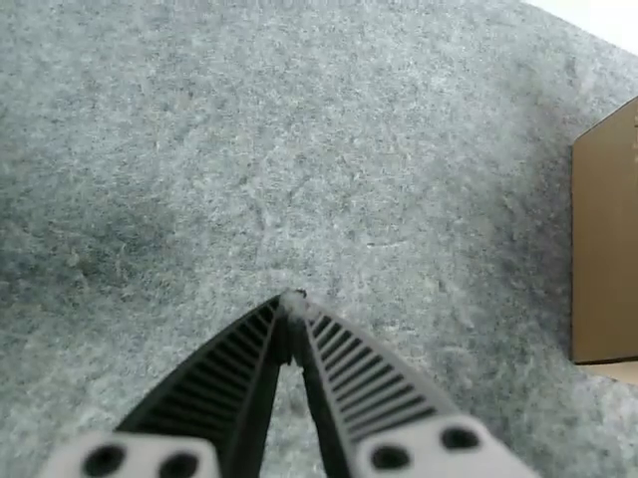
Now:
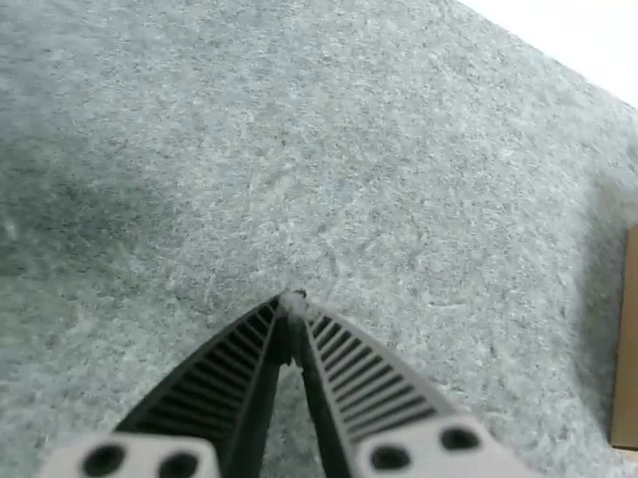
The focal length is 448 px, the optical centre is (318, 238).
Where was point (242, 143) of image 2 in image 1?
[143, 99]
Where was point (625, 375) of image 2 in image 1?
[581, 292]
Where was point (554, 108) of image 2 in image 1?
[484, 29]
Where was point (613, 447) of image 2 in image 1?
[575, 364]
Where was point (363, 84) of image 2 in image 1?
[275, 23]
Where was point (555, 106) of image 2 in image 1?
[485, 27]
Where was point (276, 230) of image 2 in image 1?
[192, 188]
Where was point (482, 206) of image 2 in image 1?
[418, 138]
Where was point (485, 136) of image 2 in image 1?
[414, 66]
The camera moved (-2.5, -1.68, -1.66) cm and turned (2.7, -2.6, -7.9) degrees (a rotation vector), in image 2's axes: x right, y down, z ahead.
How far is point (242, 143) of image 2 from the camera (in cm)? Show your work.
In image 1: (143, 99)
Lens distortion: small
With the camera's turn undone = (143, 99) rotated by (-2.7, 2.6, 7.9) degrees = (187, 103)
Parallax in x = 187 − 242 = -55 px
Pixels from centre = 187 − 318 = -131 px
Depth = (focal length × move right − pixels from centre × move ahead) / parallax = (448 × (-2.5) − (-131) × (-1.66)) / (-55) = (-1120 − 217.46) / (-55) = -1337.46 / (-55) = 24.3 cm
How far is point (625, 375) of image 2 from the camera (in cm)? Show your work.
In image 1: (581, 292)
Lens distortion: small
With the camera's turn undone = (581, 292) rotated by (-2.7, 2.6, 7.9) degrees = (600, 354)
Parallax in x = 600 − 625 = -25 px
Pixels from centre = 600 − 318 = 282 px
Depth = (focal length × move right − pixels from centre × move ahead) / parallax = (448 × (-2.5) − 282 × (-1.66)) / (-25) = (-1120 − (-468.12)) / (-25) = -651.88 / (-25) = 26.1 cm
